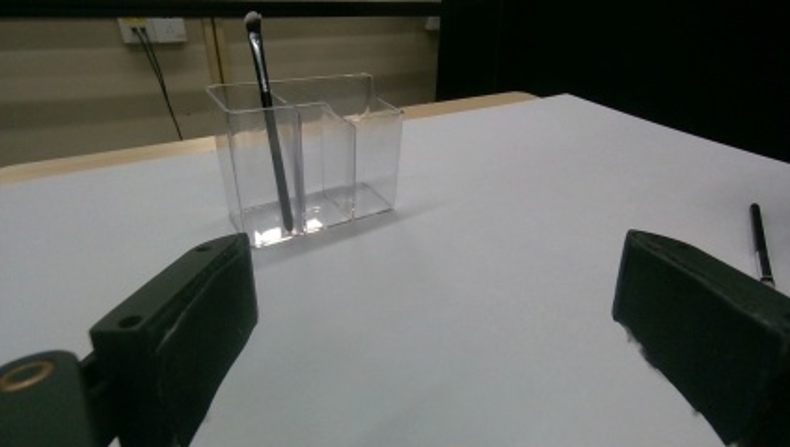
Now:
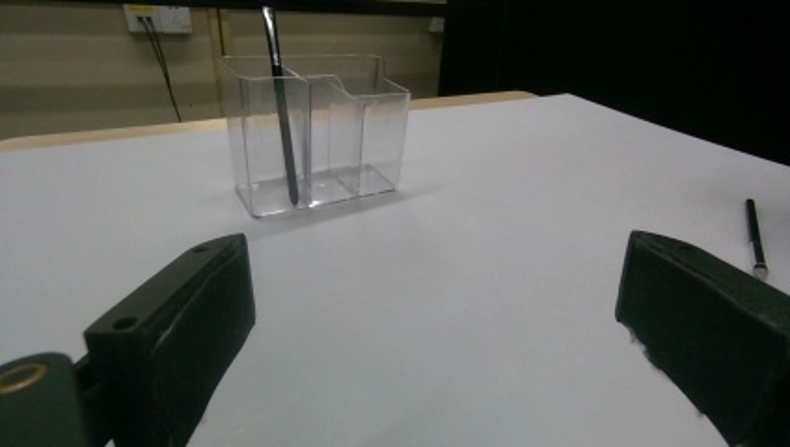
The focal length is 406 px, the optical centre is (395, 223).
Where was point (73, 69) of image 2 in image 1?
[69, 83]
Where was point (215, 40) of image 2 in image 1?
[210, 47]
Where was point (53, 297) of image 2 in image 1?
[43, 342]
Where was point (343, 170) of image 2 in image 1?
[338, 190]
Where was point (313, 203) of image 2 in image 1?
[308, 228]
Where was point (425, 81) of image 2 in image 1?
[424, 78]
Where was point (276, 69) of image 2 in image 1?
[265, 96]
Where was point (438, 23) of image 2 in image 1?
[434, 21]
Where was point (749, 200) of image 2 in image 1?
[755, 204]
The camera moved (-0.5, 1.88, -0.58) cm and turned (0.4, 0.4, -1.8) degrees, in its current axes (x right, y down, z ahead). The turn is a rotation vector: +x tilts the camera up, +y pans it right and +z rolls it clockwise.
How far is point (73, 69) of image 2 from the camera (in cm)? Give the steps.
Same point in image 1: (69, 83)
Lens distortion: small
Without the rotation = (69, 83) rotated by (-0.4, -0.4, 1.8) degrees = (70, 75)
Shift in y = 75 − 69 = 6 px, too small to triangulate
Depth ≈ 117.0 cm
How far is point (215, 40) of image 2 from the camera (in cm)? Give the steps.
Same point in image 1: (210, 47)
Lens distortion: small
Without the rotation = (210, 47) rotated by (-0.4, -0.4, 1.8) degrees = (213, 44)
Shift in y = 44 − 40 = 4 px, too small to triangulate
Depth ≈ 135.4 cm
